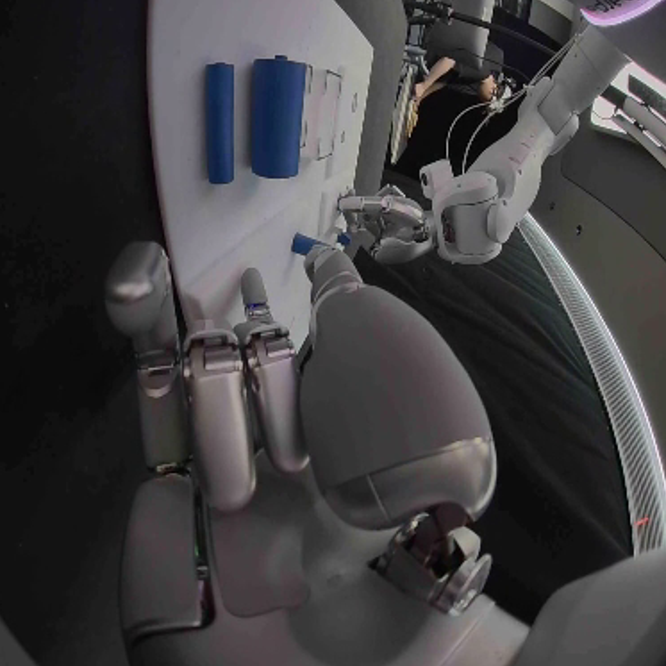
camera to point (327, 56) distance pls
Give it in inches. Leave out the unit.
6.8

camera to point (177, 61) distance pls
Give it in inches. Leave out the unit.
2.5

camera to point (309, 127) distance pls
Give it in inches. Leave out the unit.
6.8

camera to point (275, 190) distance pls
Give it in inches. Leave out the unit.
7.1

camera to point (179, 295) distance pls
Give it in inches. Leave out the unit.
4.8

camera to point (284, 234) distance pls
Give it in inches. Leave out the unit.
8.7

